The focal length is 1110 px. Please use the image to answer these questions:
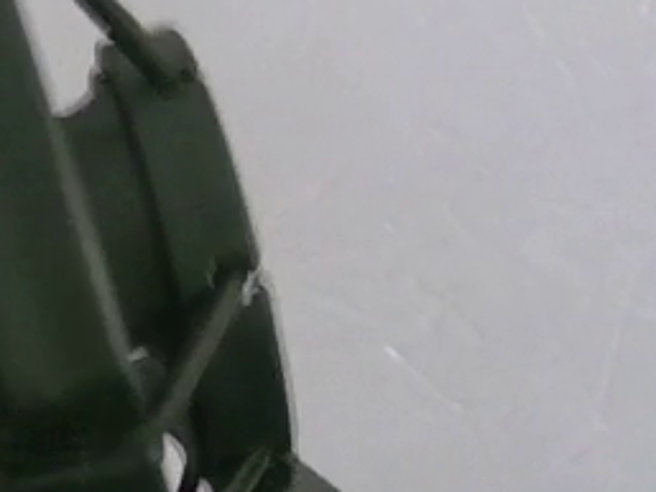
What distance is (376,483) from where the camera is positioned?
1.530ft

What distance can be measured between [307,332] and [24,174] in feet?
1.221

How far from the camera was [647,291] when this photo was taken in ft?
1.362

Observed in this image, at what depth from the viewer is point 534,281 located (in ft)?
1.396

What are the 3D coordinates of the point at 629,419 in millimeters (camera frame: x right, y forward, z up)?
(105, 430, -64)

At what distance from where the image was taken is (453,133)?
1.376 ft

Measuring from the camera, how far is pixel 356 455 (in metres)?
0.466

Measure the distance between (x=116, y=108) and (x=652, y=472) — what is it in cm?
36.4

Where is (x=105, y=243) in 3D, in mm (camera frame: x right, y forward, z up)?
(-21, 103, 0)

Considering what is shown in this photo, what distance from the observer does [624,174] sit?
40.7 centimetres

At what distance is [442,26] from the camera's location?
0.410m

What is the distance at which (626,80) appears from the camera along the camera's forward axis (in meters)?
0.398

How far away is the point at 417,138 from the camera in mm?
424

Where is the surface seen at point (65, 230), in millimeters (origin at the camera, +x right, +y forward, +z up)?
(-21, 89, 1)
